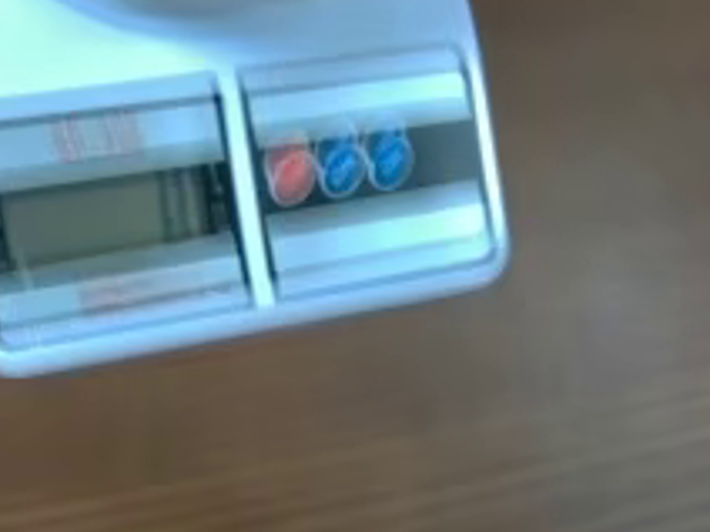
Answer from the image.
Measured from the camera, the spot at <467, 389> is 0.32m away.
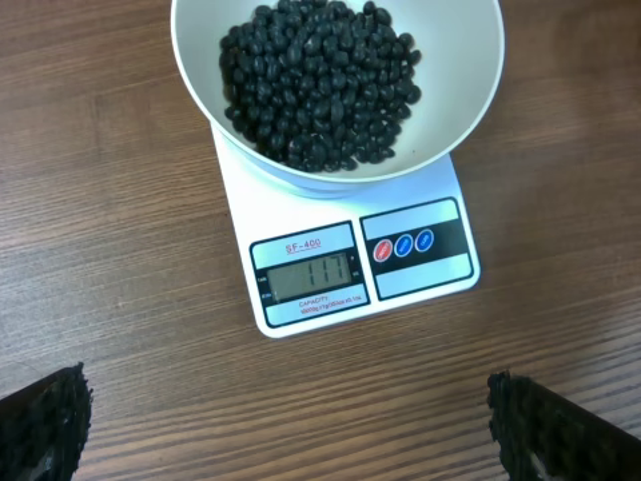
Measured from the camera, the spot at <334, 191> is 0.26m away.
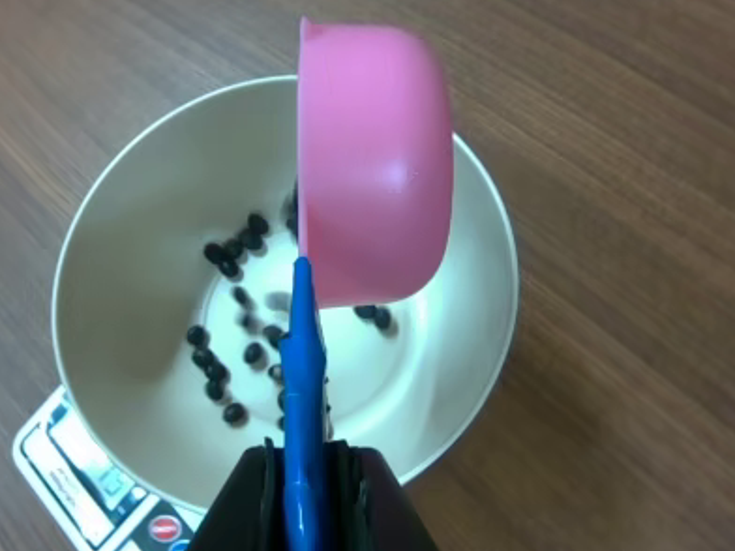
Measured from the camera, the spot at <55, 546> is 0.28m away.
